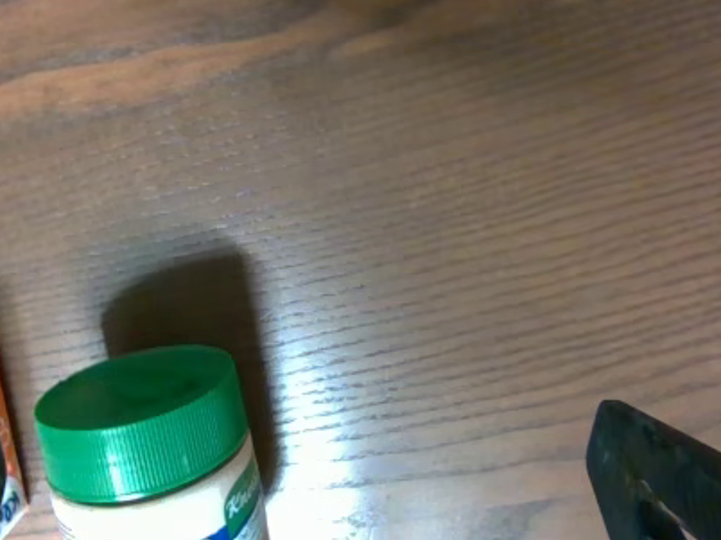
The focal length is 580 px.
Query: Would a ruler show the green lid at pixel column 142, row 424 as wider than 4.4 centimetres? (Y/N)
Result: Y.
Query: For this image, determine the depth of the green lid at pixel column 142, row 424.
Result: 16.1 centimetres.
